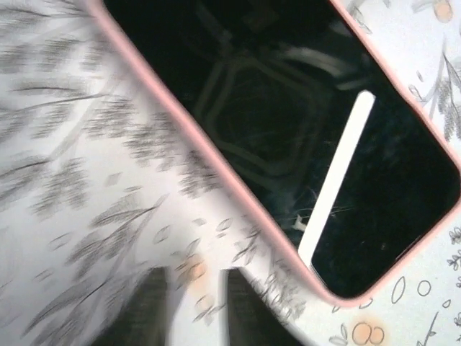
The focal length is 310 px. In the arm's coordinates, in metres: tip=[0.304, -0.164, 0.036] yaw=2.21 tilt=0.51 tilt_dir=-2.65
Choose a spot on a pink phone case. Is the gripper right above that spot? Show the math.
Pink phone case: pixel (189, 127)
Going straight down, the gripper lands at: (191, 268)
Gap right in the picture: about 0.000 m
Gap up in the picture: about 0.051 m
Picture right, in the arm's axes = (cos(yaw), sin(yaw)) = (cos(2.21), sin(2.21)) = (-0.597, 0.803)
Picture up, in the arm's axes = (-sin(yaw), cos(yaw)) = (-0.803, -0.597)
Move = gap right * picture right + gap up * picture up = 0.000 * (-0.597, 0.803) + 0.051 * (-0.803, -0.597) = (-0.041, -0.030) m
Goal = tip + move = (0.304, -0.164) + (-0.041, -0.030) = (0.263, -0.194) m
Length of the move = sqrt((-0.041)^2 + (-0.030)^2) = 0.051 m
Lined up (within 0.02 m)? 0.051 >= 0.02, so no
